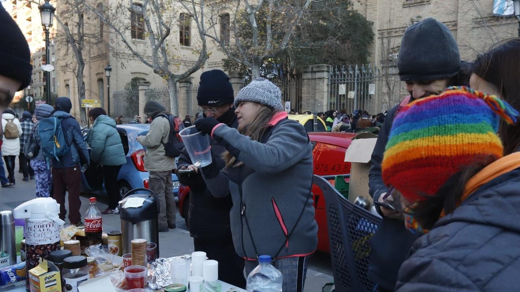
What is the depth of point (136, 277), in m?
2.297
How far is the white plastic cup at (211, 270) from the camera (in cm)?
237.7
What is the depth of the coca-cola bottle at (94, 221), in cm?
313.7
